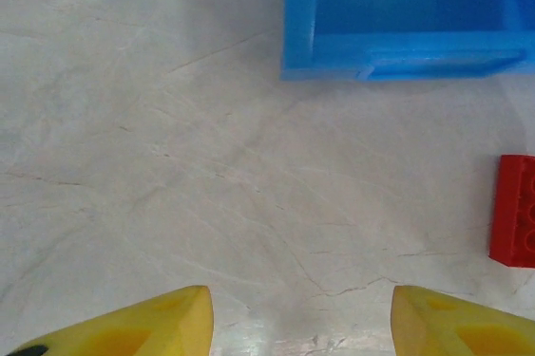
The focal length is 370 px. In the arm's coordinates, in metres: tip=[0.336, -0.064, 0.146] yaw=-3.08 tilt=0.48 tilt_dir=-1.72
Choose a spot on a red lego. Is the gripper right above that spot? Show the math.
Red lego: at (532, 210)
Going straight down, the gripper lands at: (277, 228)
Offset right in the image ≈ 0.144 m
Offset up in the image ≈ 0.009 m
Image right, in the arm's axes = (cos(yaw), sin(yaw)) = (cos(-3.08), sin(-3.08)) = (-0.998, -0.062)
Image up, in the arm's axes = (-sin(yaw), cos(yaw)) = (0.062, -0.998)
Move = offset right * image right + offset up * image up = 0.144 * (-0.998, -0.062) + 0.009 * (0.062, -0.998) = (-0.143, -0.018) m
Goal = tip + move = (0.336, -0.064) + (-0.143, -0.018) = (0.193, -0.082) m
Length of the move = sqrt((-0.143)^2 + (-0.018)^2) = 0.144 m
Lined up (within 0.02 m)? 0.144 >= 0.02, so no
